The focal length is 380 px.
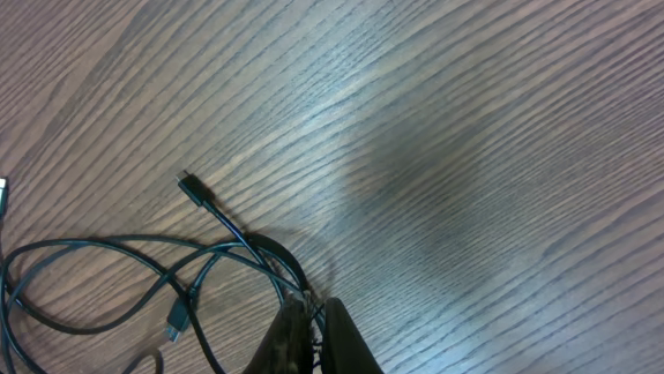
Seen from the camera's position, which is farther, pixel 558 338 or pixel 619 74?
pixel 558 338

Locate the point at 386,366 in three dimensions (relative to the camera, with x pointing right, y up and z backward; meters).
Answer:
(0.039, -0.130, -0.274)

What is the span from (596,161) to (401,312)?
157 mm

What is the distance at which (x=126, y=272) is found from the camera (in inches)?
11.22

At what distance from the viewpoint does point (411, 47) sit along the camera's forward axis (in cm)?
23.2

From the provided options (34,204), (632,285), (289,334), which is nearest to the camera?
(289,334)

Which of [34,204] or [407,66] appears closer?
[407,66]

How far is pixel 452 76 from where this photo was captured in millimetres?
232

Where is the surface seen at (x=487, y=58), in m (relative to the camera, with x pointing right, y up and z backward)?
(0.095, 0.079, -0.228)

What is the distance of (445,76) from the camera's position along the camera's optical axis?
0.23 m

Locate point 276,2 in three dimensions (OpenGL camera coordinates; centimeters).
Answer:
(-3.6, 11.8, -23.5)

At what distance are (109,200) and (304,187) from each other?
0.15m

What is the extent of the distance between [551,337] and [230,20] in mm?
301

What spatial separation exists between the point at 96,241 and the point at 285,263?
14.6 cm

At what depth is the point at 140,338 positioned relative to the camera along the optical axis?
11.61 inches

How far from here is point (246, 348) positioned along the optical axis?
0.28 m

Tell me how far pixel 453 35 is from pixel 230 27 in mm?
142

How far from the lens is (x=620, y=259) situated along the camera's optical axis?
0.791 feet

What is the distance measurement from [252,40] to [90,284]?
0.23 metres

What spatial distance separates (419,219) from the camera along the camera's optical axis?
9.89 inches

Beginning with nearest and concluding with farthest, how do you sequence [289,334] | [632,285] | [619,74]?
1. [289,334]
2. [619,74]
3. [632,285]

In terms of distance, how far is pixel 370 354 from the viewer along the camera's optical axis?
6.6 cm
